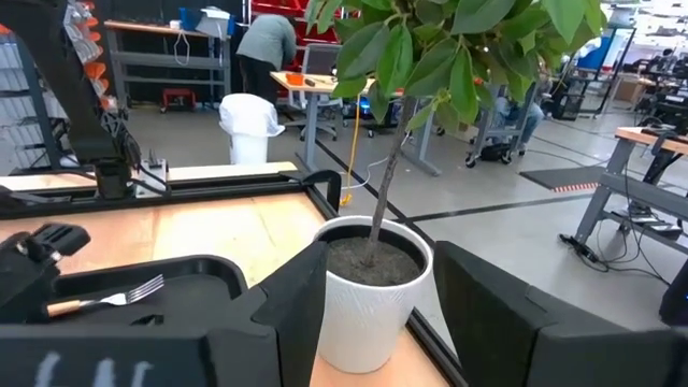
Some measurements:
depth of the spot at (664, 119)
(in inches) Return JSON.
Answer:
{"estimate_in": 81.4}
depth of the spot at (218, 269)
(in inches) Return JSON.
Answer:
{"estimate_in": 19.2}
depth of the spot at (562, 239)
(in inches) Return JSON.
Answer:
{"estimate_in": 95.5}
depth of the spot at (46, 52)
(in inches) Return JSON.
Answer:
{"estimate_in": 17.3}
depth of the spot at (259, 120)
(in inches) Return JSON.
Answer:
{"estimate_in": 101.7}
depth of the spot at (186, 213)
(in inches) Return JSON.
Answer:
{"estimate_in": 25.0}
